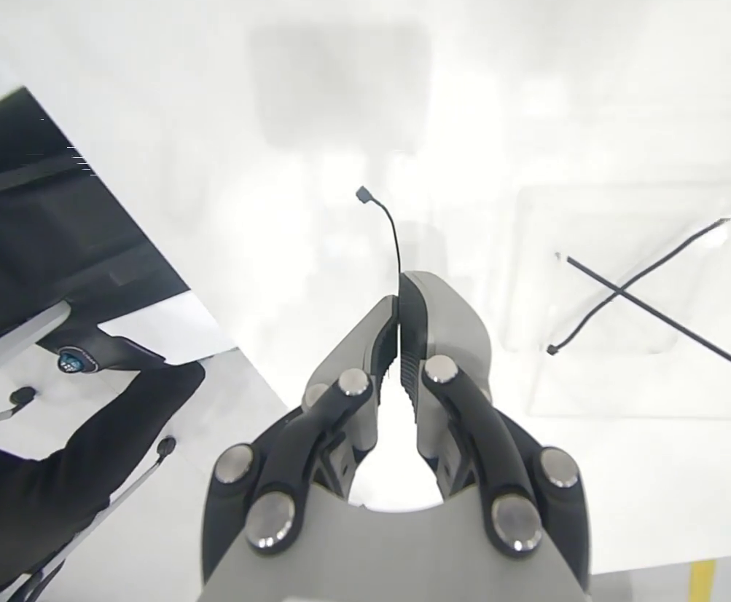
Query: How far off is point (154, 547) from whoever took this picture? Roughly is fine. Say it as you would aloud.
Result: seventy-two inches
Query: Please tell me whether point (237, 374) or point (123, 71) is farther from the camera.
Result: point (237, 374)
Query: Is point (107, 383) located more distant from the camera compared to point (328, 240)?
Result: yes
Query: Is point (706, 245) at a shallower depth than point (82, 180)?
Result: yes
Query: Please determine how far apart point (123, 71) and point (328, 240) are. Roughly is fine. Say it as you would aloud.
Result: four inches
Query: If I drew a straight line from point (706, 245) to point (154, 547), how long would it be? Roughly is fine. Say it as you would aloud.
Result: ninety-six inches
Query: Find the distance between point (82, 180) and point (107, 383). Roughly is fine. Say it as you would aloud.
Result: forty inches
